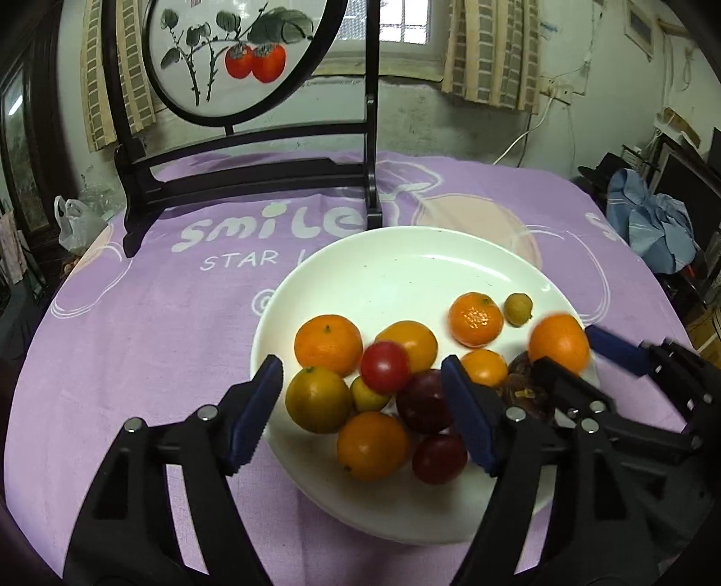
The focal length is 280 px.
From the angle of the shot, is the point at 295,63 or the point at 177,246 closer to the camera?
the point at 295,63

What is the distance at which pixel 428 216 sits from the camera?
12.48 inches

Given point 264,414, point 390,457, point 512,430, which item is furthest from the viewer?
point 390,457

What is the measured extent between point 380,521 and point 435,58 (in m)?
1.03

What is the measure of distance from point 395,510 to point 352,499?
0.081ft

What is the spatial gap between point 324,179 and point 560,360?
0.31 meters

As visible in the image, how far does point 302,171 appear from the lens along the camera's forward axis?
1.041ft

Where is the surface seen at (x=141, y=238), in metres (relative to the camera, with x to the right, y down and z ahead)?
(-0.318, -0.069, 0.306)

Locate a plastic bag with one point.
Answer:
(76, 221)

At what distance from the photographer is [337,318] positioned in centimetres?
17.8

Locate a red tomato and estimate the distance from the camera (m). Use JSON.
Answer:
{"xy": [385, 366], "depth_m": 0.140}

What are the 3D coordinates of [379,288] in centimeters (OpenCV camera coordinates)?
(1.7, 0.2, 23.6)

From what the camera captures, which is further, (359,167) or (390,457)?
(359,167)

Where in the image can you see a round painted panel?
(234, 49)

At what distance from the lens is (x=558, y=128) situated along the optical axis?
75.9 cm

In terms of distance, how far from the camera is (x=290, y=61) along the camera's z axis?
19.5 centimetres

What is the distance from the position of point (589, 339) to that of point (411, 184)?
0.31 metres

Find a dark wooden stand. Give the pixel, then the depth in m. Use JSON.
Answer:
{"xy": [252, 180], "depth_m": 0.318}

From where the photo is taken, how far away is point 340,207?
0.33 metres

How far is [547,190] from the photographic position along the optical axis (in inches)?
14.71

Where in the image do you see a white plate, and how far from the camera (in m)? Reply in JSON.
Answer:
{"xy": [405, 266], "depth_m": 0.249}

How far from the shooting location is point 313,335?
16.8 centimetres
